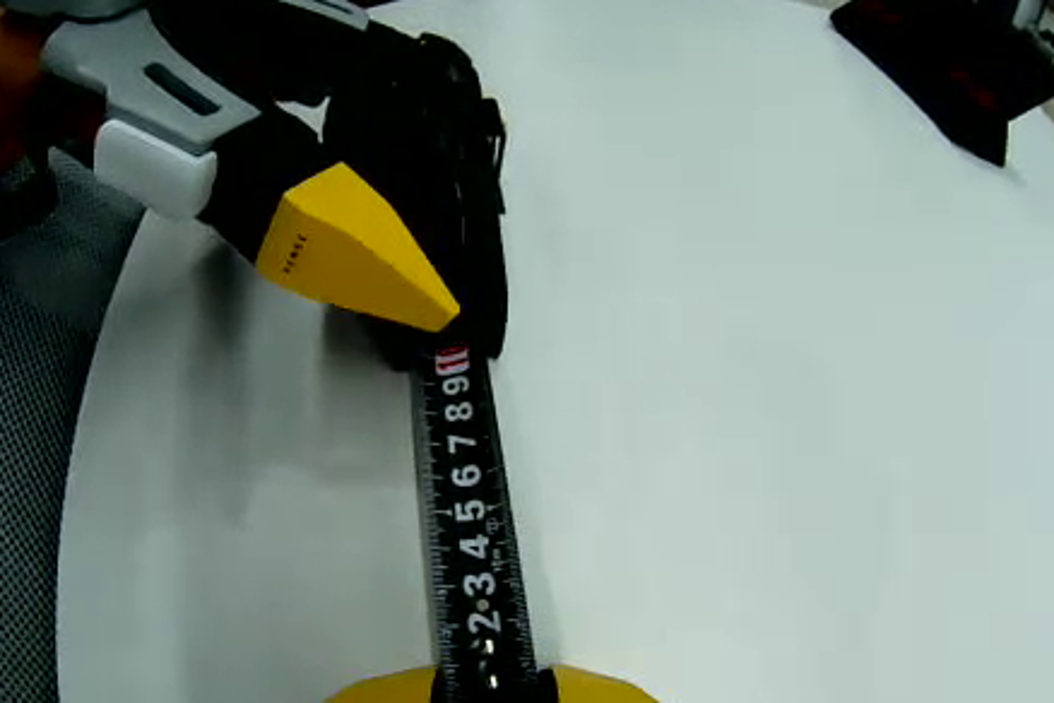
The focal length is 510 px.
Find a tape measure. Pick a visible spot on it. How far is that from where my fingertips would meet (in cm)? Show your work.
Where the fingertips would meet: at (508, 648), depth ≈ 12.5 cm
Tape measure: at (484, 656), depth ≈ 10.5 cm
Forward = object depth - fingertip depth = 10.5 - 12.5 = -2.0 cm
Right of the fingertips ≈ -0.6 cm
Down from the fingertips ≈ -0.8 cm
Distance = √(forward² + right² + down²) = √((-2.0)² + (-0.6)² + (-0.8)²) = 2.2 cm
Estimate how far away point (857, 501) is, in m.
0.134
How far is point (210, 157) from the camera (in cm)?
9.2
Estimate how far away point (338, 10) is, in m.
0.140
